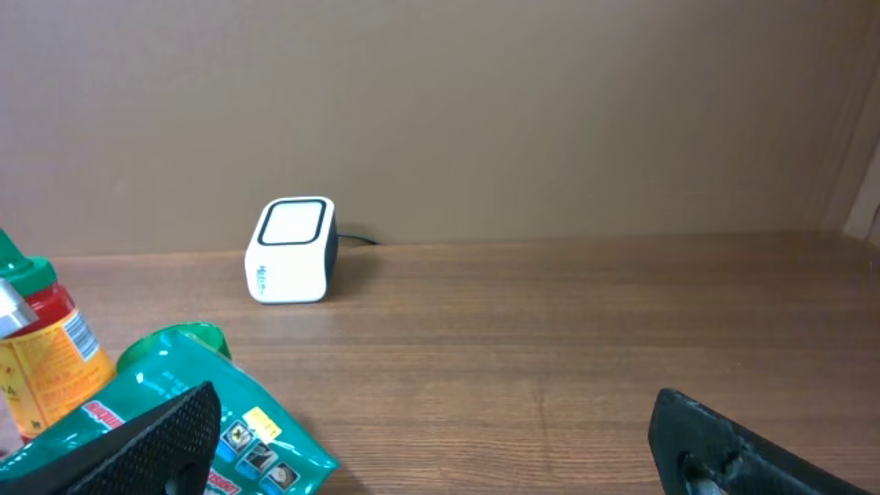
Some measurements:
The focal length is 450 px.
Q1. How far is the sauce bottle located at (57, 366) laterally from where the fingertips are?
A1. Lining my fingers up with the sauce bottle located at (57, 366) takes a sideways move of 9.1 inches to the left.

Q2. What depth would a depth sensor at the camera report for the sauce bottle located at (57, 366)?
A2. The sauce bottle located at (57, 366) appears at a camera distance of 10.6 inches.

